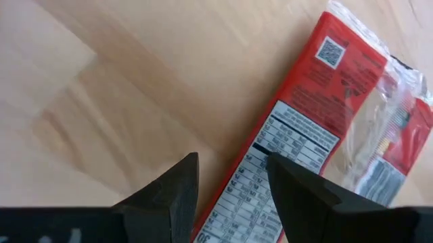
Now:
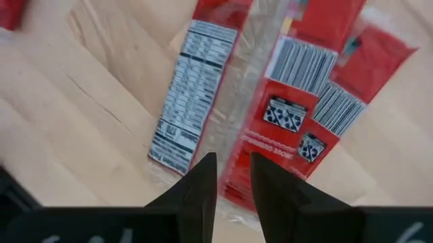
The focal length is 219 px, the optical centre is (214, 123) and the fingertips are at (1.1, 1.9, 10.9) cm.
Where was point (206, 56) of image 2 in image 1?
[295, 160]
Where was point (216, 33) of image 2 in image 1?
[312, 133]
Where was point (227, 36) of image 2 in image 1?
[325, 141]
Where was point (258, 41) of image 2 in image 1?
[355, 158]
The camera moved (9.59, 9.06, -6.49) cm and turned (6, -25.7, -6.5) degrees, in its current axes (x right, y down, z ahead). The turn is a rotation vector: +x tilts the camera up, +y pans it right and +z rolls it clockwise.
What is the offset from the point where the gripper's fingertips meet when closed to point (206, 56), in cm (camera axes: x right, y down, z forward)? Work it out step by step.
In image 1: (295, 160)
Lens distortion: small
Without the rotation = (295, 160) rotated by (-6, 25.7, 6.5) degrees = (437, 222)
Disparity in x = 437 - 206 = 231 px
Pixels from centre = 437 - 214 = 223 px
Depth = (focal length * move right - pixels from centre * move ahead) / disparity = (219 * 9.59 - 223 * (-6.49)) / 231 = (2100.21 - (-1447.27)) / 231 = 3547.48 / 231 = 15.4 cm
Right of the camera = (x - centre x) * depth / focal length = (206 - 214) * 15.4 / 219 = -0.6 cm
Down from the camera = (y - centre y) * depth / focal length = (56 - 123) * 15.4 / 219 = -4.7 cm
Offset = (right, down, depth) - fingertips = (-0.6, -4.7, 15.4) - (1.1, 1.9, 10.9) = (-1.7, -6.6, 4.5) cm
Between the fingers? no
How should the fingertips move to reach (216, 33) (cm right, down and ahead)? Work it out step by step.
In image 1: (312, 133)
Lens distortion: small
Without the rotation = (312, 133) rotated by (-6, 25.7, 6.5) degrees = (472, 189)
Disparity in x = 472 - 216 = 256 px
Pixels from centre = 472 - 214 = 258 px
Depth = (focal length * move right - pixels from centre * move ahead) / disparity = (219 * 9.59 - 258 * (-6.49)) / 256 = (2100.21 - (-1674.42)) / 256 = 3774.63 / 256 = 14.7 cm
Right of the camera = (x - centre x) * depth / focal length = (216 - 214) * 14.7 / 219 = 0.1 cm
Down from the camera = (y - centre y) * depth / focal length = (33 - 123) * 14.7 / 219 = -6.0 cm
Offset = (right, down, depth) - fingertips = (0.1, -6.0, 14.7) - (1.1, 1.9, 10.9) = (-1.0, -7.9, 3.8) cm
Between the fingers? no
